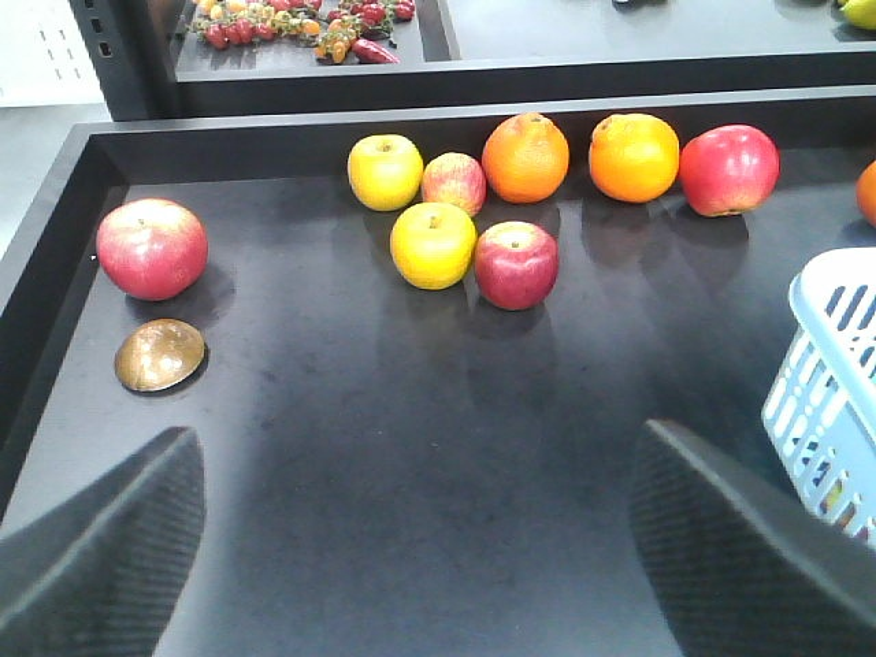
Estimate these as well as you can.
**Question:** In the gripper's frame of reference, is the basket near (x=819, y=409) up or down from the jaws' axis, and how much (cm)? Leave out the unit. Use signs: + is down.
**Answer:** 15.6

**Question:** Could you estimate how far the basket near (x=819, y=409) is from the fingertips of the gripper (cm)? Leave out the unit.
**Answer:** 40.8

